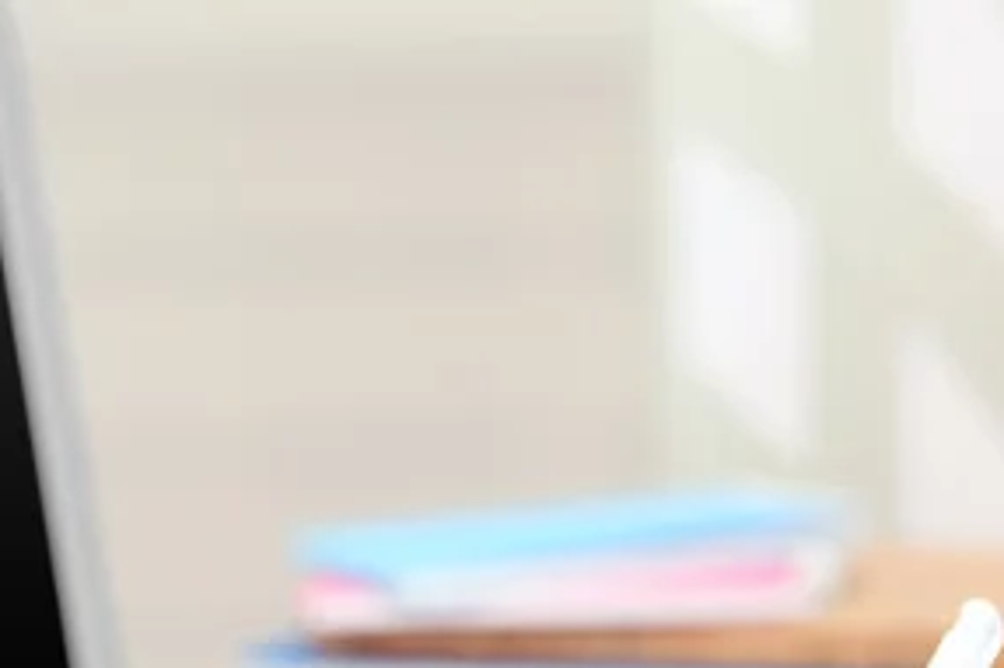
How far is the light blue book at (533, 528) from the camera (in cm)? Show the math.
Opposite edges: (300, 558), (828, 503)
Real size ≈ 18.9 cm
Size in the image = √((828 - 300)² + (558 - 503)²) = 531 px
Focal length ≈ 5710 px
Distance from the camera = focal length · real size / size in the image = 5710 · 18.9 / 531 = 203.2 cm
